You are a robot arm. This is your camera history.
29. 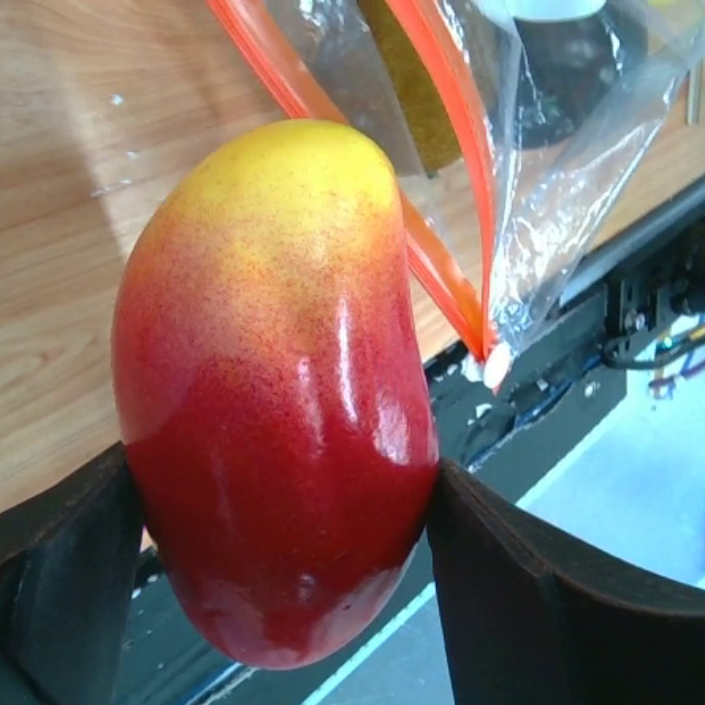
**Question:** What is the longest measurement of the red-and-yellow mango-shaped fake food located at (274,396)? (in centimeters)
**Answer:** 10.2 cm

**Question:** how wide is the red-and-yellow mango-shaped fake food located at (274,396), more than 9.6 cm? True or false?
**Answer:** False

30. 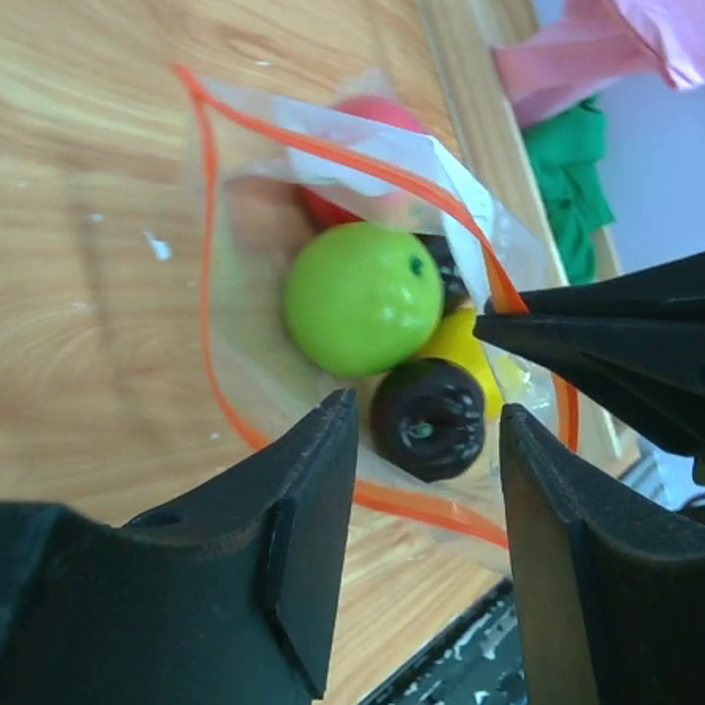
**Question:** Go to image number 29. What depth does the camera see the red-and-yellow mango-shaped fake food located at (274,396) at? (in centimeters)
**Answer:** 10.1 cm

